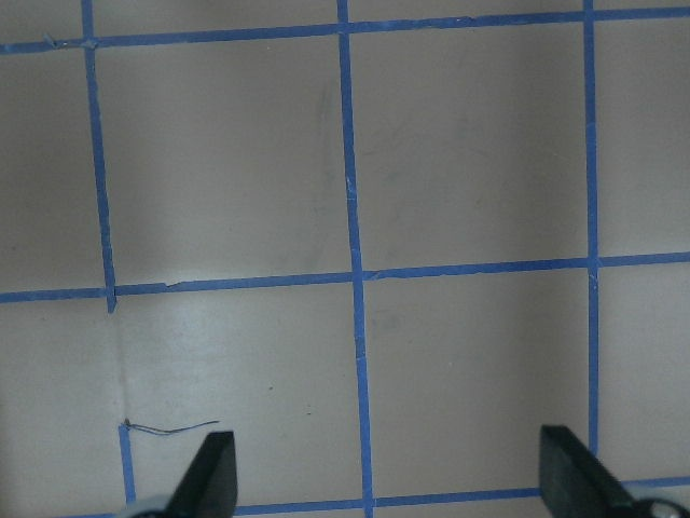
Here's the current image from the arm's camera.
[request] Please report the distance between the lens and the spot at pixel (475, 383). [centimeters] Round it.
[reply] About 52cm from the camera.
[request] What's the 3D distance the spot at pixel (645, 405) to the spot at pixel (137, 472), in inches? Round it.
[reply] About 21in apart.
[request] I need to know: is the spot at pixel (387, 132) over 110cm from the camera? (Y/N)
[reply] N
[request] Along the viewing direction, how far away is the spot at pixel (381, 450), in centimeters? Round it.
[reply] It's roughly 52cm from the lens.
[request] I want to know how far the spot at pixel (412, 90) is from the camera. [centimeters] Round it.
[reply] About 49cm.
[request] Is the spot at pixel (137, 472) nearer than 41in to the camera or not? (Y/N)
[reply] Y
